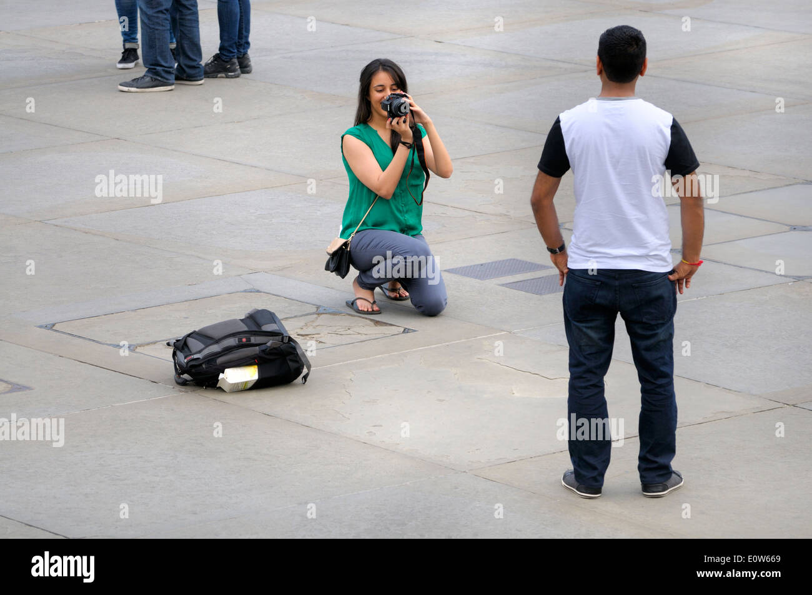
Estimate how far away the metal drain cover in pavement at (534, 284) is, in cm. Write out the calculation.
Endpoints: (502, 285), (557, 275)
True size: about 33.7 cm
Size in pixels = sqrt((557 - 502)^2 + (285 - 275)^2) = 56 px
Focal length: about 2620 px
Distance from the camera = focal length * true size / size in pixels = 2620 * 33.7 / 56 = 1576.7 cm
